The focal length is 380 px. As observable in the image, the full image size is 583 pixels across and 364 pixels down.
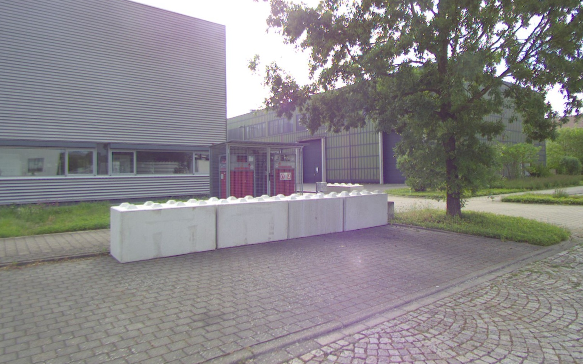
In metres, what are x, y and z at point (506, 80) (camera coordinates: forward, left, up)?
(7.99, -4.61, 2.09)

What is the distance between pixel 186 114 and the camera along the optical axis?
18.1m

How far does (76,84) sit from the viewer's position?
1536 centimetres

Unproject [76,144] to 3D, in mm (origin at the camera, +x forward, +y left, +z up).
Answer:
(15318, 8499, 1435)

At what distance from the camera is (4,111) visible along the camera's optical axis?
45.9ft

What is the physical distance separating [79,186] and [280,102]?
9.82m

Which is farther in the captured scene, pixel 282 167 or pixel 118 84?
pixel 118 84

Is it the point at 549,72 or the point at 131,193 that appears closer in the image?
the point at 549,72

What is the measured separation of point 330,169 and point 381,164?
7.52 m

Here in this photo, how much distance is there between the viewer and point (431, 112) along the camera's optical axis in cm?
1004

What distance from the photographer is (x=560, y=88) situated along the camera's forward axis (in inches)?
357

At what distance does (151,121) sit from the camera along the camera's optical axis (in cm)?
1711

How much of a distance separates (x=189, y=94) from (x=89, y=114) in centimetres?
445

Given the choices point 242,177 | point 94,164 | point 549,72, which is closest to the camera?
point 549,72

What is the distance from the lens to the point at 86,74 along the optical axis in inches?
612

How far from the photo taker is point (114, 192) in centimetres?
1626

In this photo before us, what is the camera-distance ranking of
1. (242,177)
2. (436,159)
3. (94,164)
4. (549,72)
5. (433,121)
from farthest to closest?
1. (94,164)
2. (242,177)
3. (433,121)
4. (436,159)
5. (549,72)

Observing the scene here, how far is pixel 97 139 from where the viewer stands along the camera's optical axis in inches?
624

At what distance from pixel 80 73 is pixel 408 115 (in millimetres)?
12996

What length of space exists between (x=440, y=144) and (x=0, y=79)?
1519cm

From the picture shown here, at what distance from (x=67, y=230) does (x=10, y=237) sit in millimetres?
1094

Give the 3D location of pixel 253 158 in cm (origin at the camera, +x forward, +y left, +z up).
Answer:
(1278, 126, 76)

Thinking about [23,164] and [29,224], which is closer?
[29,224]
